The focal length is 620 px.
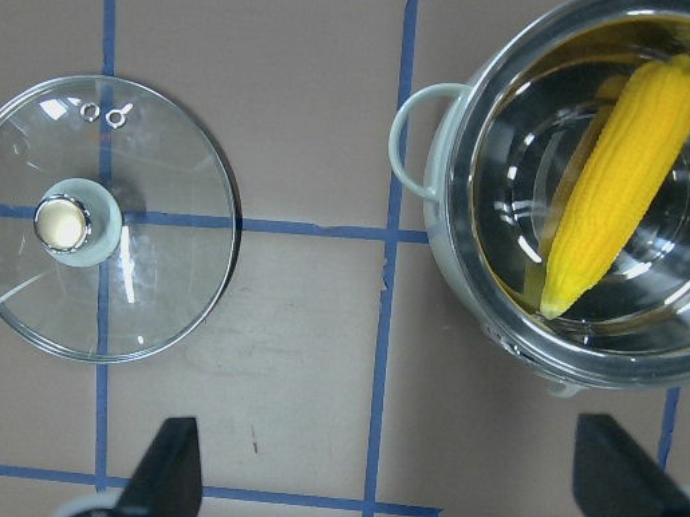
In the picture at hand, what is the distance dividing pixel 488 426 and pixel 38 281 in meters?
0.39

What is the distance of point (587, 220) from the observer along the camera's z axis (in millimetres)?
397

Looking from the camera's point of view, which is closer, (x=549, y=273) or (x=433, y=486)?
(x=549, y=273)

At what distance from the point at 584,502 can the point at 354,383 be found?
0.38m

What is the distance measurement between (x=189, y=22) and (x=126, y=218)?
0.17m

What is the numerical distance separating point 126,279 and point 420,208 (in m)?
0.25

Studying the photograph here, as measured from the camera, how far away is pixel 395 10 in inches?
19.40

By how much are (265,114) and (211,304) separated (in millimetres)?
160

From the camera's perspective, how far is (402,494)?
0.51 meters

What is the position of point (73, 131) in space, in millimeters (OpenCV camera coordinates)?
(-221, -103, 505)

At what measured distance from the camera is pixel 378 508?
1.678 feet

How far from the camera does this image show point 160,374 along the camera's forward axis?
51.5cm

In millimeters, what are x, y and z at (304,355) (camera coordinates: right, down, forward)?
(-33, 80, 509)

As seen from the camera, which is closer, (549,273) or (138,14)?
(549,273)

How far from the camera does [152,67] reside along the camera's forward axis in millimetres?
503

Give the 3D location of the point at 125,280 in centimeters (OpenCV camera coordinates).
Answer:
(-18.2, 1.8, 51.1)

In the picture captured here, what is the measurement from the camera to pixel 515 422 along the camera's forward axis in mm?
504

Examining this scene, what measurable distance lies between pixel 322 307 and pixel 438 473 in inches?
6.62

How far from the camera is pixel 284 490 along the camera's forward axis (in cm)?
51.4

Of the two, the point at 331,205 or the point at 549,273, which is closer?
the point at 549,273

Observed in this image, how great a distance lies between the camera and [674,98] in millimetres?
375
